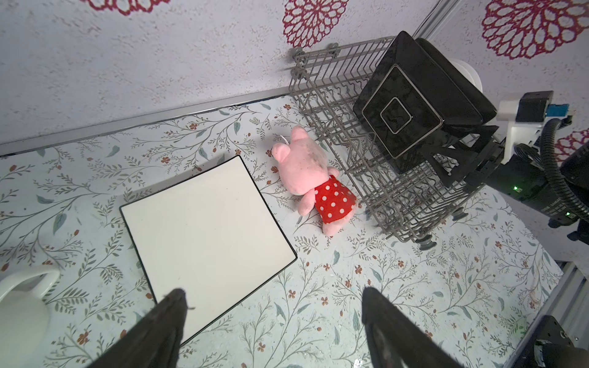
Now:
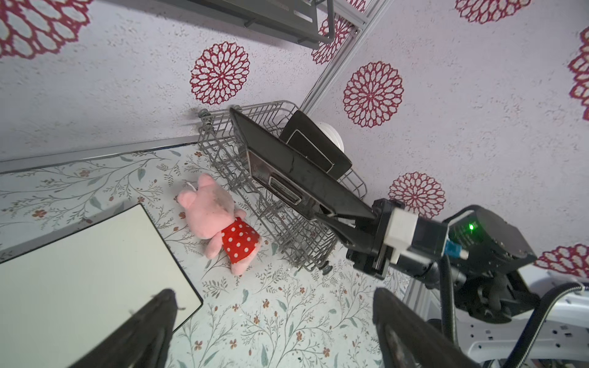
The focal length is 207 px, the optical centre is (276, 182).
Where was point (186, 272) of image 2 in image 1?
[280, 225]
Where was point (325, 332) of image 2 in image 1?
[427, 314]
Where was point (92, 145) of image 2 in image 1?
[196, 101]
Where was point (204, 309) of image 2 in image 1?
[296, 263]
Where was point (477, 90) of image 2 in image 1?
out of view
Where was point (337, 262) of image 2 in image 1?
[447, 239]
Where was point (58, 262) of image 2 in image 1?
[181, 201]
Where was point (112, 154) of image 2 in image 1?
[212, 108]
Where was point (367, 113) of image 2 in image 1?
[528, 35]
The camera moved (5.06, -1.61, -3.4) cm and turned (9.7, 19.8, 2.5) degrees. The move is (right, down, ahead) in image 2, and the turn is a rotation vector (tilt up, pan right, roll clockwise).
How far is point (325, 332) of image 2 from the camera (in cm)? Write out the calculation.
Match in image 1: (427, 314)
Lens distortion: small, but non-square pixels can throw off triangulation
Depth ≈ 47.8 cm
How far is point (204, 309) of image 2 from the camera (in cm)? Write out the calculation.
Match in image 1: (296, 263)
Lens distortion: small, but non-square pixels can throw off triangulation
Depth ≈ 38.6 cm
